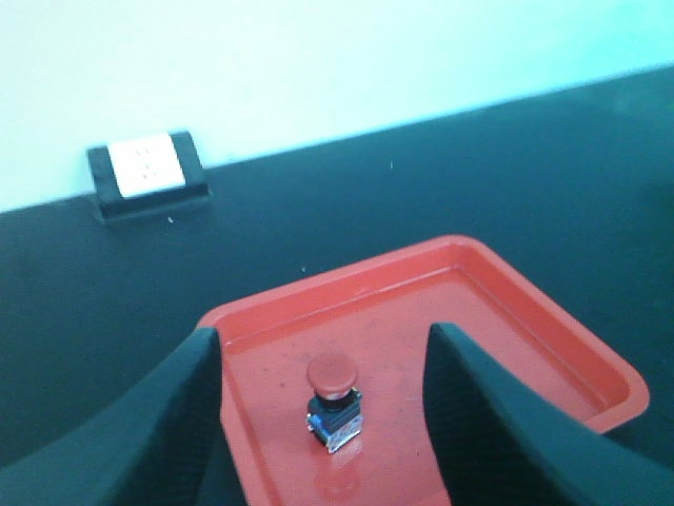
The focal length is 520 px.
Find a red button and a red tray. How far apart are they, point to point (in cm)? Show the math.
Red button: at (331, 371), depth ≈ 38.9 cm
Red tray: at (371, 310), depth ≈ 55.0 cm
Offset in the image plane ≈ 4.8 cm
Depth offset = 55.0 - 38.9 = 16.1 cm
Straight-line distance = √(offset in the image plane² + depth offset²) = √(4.8² + 16.1²) = 16.8 cm
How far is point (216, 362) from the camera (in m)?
0.112
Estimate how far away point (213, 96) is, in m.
0.782
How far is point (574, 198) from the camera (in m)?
0.724
